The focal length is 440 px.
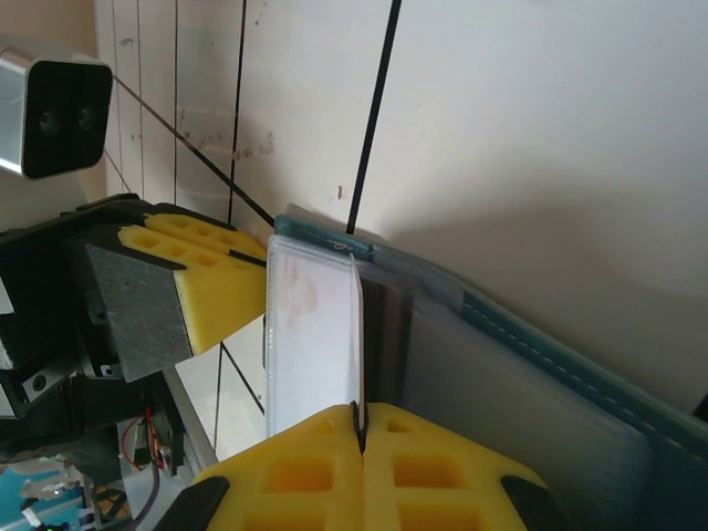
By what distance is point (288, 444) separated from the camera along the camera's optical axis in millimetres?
73

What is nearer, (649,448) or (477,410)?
(649,448)

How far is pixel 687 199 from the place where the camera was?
69mm

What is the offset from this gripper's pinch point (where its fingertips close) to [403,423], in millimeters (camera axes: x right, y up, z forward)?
(7, 6, -12)

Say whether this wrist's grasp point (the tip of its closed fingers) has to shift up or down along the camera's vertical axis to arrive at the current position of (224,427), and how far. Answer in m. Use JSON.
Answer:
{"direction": "down", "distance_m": 0.069}

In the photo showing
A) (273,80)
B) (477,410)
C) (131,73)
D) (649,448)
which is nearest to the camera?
(649,448)

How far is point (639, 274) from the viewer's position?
2.97 inches

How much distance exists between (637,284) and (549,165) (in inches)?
1.09

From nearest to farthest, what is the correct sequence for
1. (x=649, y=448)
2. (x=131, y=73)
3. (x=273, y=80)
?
1. (x=649, y=448)
2. (x=273, y=80)
3. (x=131, y=73)

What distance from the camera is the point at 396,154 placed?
0.397ft

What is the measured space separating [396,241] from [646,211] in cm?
6.4

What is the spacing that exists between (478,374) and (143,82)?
0.358 m

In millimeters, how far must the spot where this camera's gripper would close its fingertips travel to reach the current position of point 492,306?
39

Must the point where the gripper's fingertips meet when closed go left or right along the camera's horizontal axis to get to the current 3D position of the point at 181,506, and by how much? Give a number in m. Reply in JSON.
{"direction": "left", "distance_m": 0.025}

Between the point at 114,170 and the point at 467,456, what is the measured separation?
0.545 meters

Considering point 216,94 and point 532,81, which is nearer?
point 532,81

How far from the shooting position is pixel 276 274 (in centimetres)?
15.6

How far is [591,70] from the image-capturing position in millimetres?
77

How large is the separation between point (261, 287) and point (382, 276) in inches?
2.85

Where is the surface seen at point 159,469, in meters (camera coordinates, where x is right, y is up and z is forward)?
(-0.206, -0.212, 0.461)

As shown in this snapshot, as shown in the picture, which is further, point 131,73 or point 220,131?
point 131,73

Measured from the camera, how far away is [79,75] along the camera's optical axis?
16.1cm

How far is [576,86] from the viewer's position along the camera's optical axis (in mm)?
80

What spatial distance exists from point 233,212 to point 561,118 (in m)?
0.172

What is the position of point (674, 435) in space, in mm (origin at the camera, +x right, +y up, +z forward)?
(51, -26, 68)

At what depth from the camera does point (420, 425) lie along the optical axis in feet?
0.259

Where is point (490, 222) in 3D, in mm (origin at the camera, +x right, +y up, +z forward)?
(31, 11, 99)
